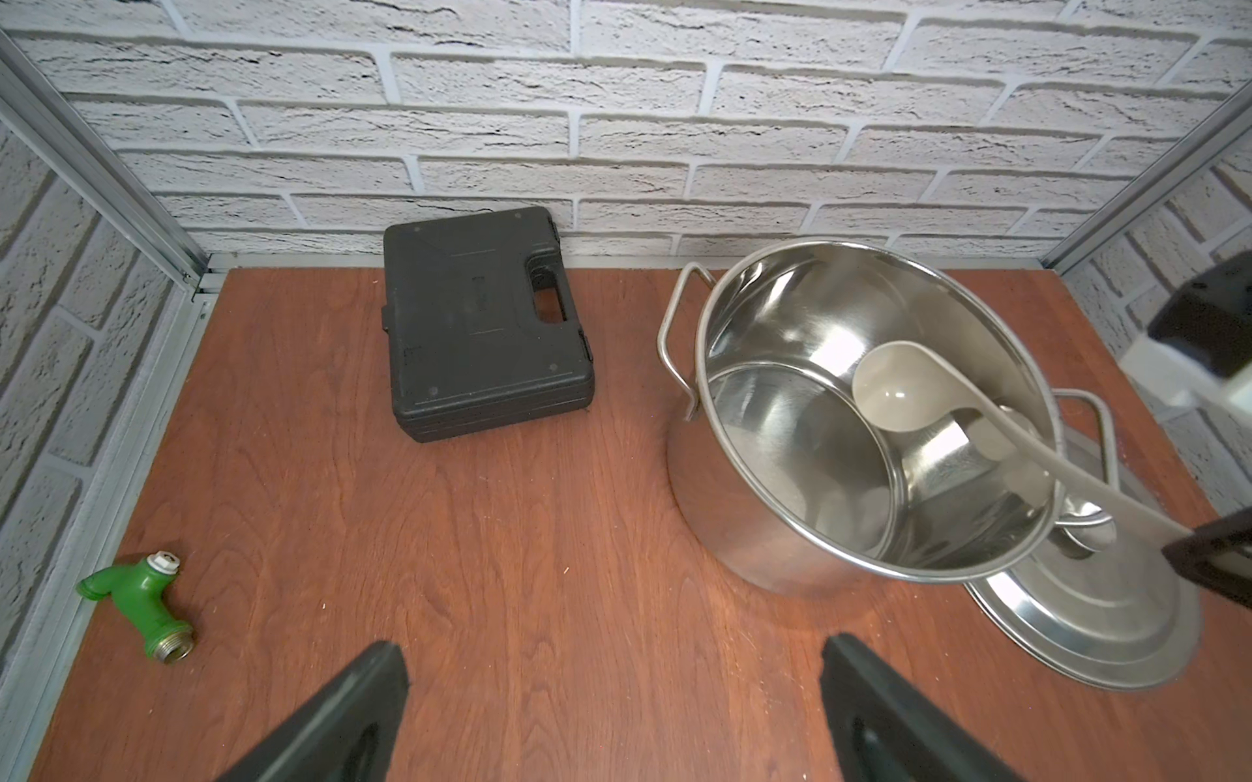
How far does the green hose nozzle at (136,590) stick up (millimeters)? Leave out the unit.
29
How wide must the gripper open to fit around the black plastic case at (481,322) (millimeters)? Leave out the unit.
186
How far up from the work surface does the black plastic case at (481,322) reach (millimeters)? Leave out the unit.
66
